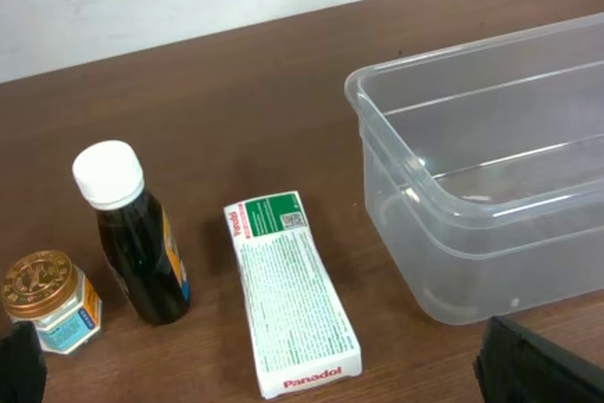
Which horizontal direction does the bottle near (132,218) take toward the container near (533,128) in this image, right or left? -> Right.
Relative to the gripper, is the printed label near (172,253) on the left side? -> Yes.
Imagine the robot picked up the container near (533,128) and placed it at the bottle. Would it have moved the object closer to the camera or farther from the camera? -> Closer.
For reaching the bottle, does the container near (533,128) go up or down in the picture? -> Down.
